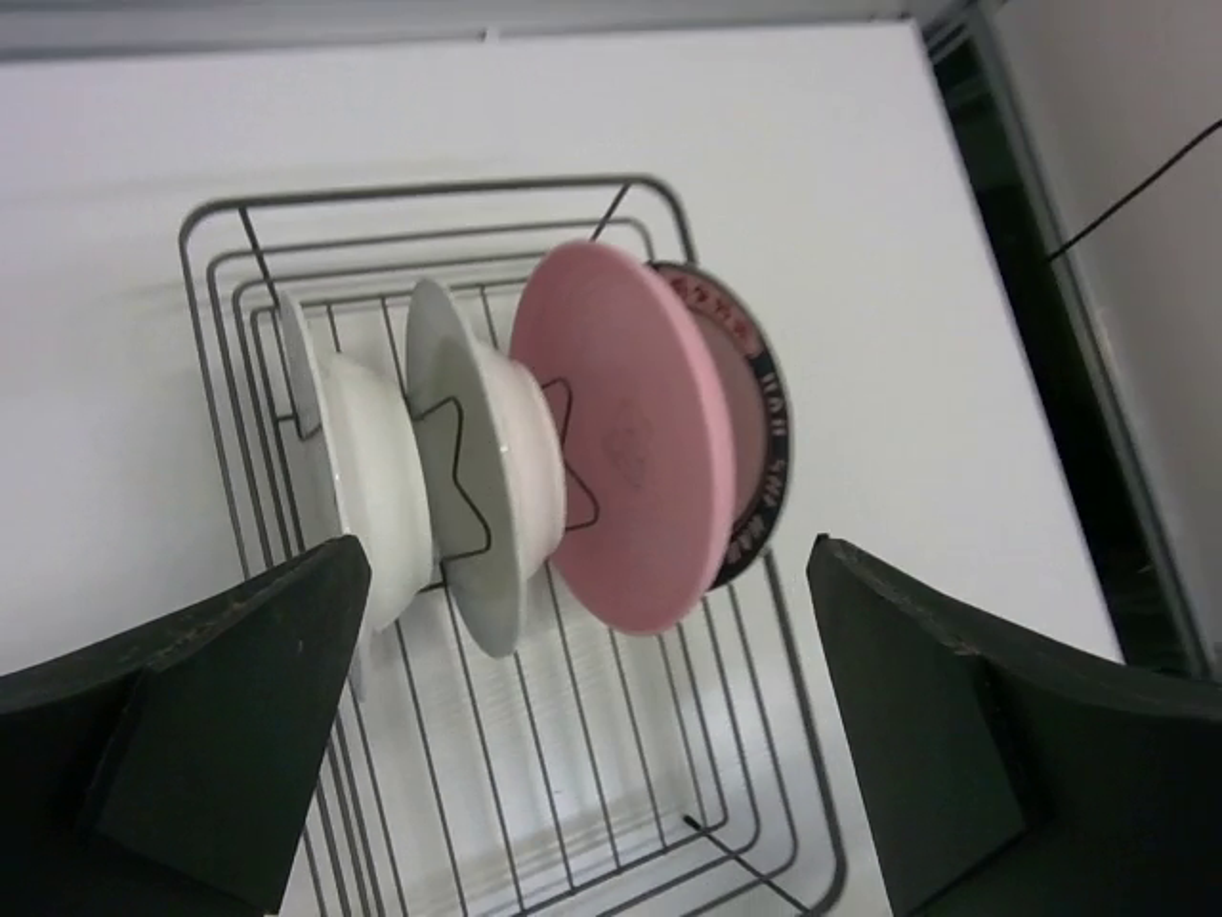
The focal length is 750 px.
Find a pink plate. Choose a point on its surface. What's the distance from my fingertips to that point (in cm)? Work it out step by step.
Where the fingertips would meet: at (584, 552), depth ≈ 14.9 cm
Pink plate: at (600, 325), depth ≈ 35.4 cm
Ahead = object depth - fingertip depth = 35.4 - 14.9 = 20.5 cm
Right of the fingertips ≈ -0.2 cm
Down from the fingertips ≈ -8.2 cm
Distance = sqrt(ahead^2 + right^2 + down^2) = sqrt(20.5^2 + (-0.2)^2 + (-8.2)^2) = 22.1 cm
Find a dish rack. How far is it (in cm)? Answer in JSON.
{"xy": [600, 772], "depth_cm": 45.8}
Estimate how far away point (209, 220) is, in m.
0.412
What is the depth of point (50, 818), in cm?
6.6
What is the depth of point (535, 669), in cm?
45.0
